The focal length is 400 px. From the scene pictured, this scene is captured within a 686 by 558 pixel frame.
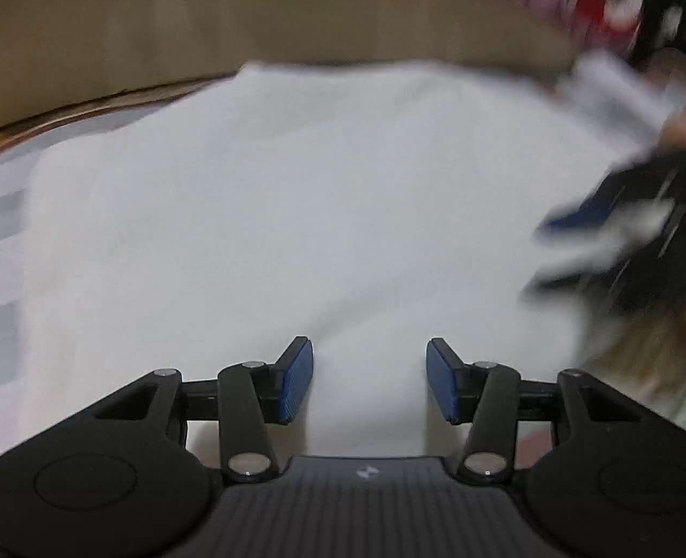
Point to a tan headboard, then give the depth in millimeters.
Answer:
(251, 22), 399 millimeters

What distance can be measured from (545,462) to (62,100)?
573mm

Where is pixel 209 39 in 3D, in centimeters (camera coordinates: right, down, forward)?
(-16.4, -28.2, 39.9)

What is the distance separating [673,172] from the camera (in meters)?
0.182

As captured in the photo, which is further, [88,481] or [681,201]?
[681,201]

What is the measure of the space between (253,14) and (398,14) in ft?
0.618

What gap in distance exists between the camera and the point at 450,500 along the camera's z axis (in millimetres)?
55

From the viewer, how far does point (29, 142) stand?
1.105ft

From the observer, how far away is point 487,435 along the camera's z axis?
70mm

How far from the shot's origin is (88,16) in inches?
12.38

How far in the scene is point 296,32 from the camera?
426 millimetres

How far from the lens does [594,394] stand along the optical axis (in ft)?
0.262

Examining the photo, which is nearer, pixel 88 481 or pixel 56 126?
pixel 88 481

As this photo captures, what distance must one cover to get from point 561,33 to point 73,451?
73.7 centimetres

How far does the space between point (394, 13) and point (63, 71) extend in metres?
0.431

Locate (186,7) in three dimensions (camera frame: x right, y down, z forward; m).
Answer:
(-0.185, -0.305, 0.356)

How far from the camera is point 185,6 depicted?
1.163 feet

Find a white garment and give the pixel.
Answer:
(278, 222)

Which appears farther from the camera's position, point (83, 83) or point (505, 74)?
point (505, 74)
